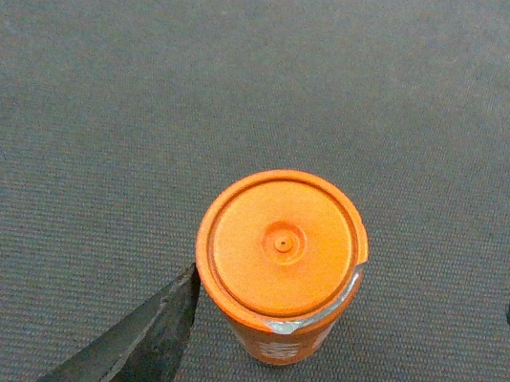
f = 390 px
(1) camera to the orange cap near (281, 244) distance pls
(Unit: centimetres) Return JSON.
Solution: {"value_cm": 9.4}
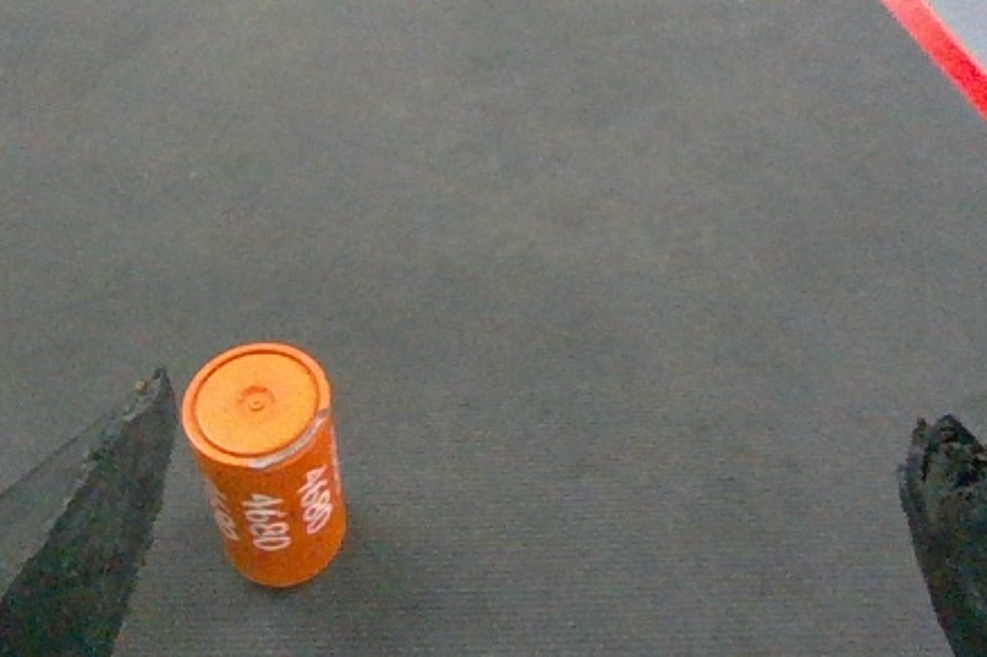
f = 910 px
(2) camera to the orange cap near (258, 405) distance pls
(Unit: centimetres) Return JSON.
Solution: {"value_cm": 27.5}
